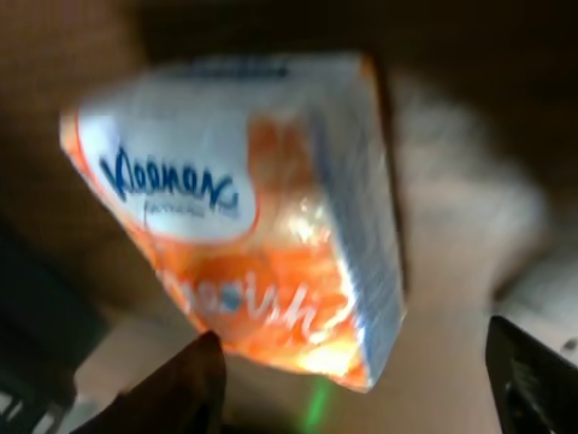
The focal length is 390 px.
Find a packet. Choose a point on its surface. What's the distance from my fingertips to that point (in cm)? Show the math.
Where the fingertips would meet: at (343, 359), depth ≈ 9.5 cm
Packet: at (225, 152), depth ≈ 5.8 cm
Ahead = object depth - fingertip depth = 5.8 - 9.5 = -3.7 cm
Right of the fingertips ≈ -1.8 cm
Down from the fingertips ≈ -4.4 cm
Total distance = √(ahead² + right² + down²) = √((-3.7)² + (-1.8)² + (-4.4)²) = 6.0 cm
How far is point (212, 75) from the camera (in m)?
0.067
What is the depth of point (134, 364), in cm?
26.7
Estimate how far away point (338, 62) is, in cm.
6.8
